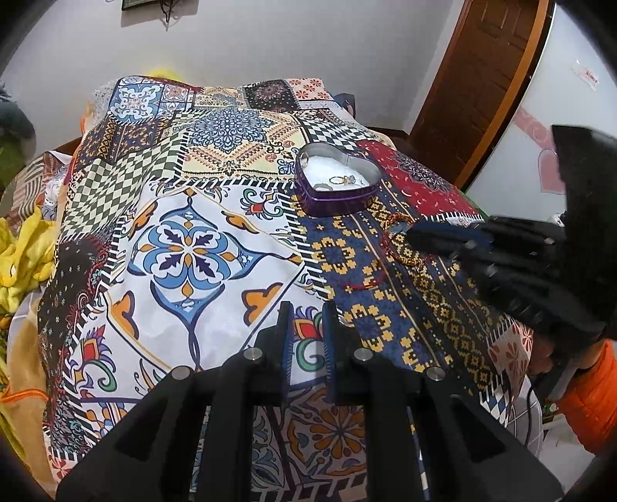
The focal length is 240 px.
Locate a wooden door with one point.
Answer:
(482, 77)

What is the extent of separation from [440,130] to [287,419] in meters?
2.20

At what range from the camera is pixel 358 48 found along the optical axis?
3.799 feet

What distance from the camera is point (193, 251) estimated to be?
153 millimetres

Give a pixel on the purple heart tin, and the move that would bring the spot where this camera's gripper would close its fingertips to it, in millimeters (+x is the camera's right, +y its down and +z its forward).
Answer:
(336, 201), offset (27, -82, 101)

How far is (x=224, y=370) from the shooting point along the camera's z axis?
67 millimetres

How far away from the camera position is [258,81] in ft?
3.77

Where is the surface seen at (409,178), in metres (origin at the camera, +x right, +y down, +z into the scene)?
(0.146, -0.102, 0.316)

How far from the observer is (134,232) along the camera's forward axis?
150 mm

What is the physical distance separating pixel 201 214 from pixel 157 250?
0.06 metres

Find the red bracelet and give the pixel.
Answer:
(397, 222)

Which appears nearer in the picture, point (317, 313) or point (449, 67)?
point (317, 313)

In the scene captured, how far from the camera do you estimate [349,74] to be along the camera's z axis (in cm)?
133.2

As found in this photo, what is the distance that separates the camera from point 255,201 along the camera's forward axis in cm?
23.9

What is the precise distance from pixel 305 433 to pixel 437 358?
11.6 cm

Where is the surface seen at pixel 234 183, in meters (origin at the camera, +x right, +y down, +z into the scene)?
(-0.080, -0.070, 0.238)

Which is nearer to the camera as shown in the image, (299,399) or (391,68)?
(299,399)

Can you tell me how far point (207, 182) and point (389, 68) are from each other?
1894 millimetres

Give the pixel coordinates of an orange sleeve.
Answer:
[590,394]

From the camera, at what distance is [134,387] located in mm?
85

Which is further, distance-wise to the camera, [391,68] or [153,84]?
[391,68]
